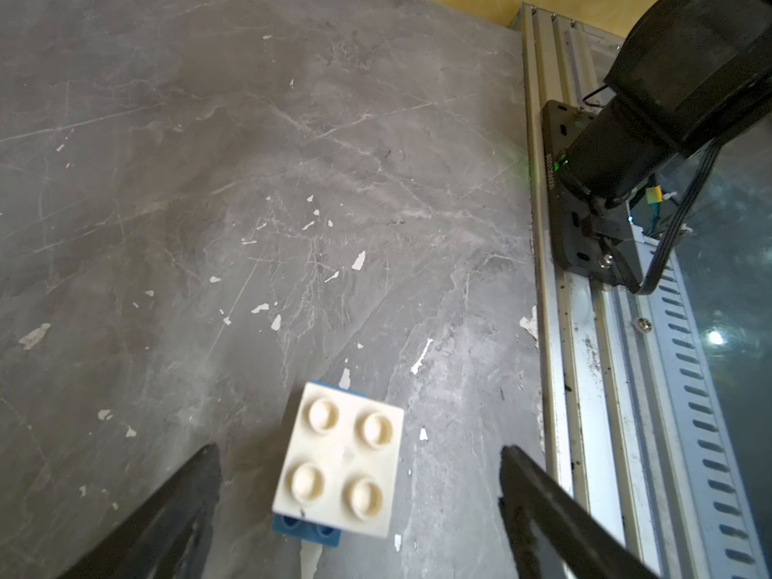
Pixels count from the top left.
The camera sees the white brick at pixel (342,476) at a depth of 0.09m.
